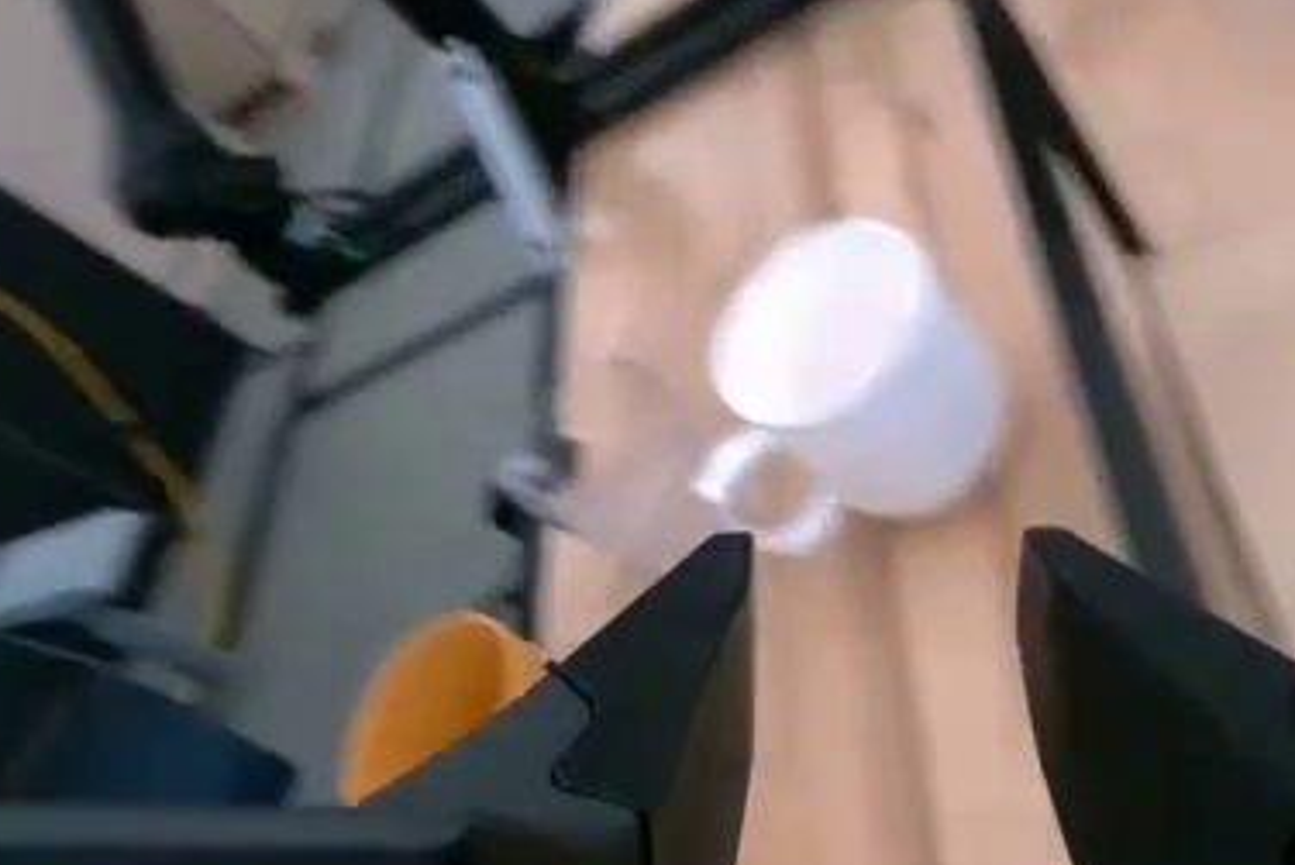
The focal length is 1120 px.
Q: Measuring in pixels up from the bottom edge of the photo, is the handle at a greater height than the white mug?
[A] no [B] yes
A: A
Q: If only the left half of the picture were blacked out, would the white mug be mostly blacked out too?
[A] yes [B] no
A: B
